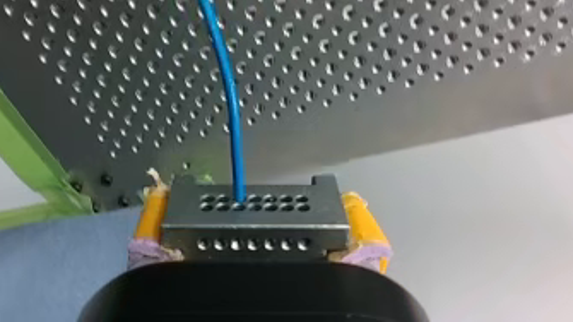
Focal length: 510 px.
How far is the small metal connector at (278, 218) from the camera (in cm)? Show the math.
True span ≈ 4.4 cm
Endpoints: (165, 218), (346, 218)
Span in pixels = 346 − 165 = 181 px
Distance from the camera = focal length × true span ÷ span in pixels = 510 × 4.4 ÷ 181 = 12.4 cm
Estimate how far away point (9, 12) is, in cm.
33.9
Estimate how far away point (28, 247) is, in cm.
60.6
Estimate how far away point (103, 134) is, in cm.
41.0
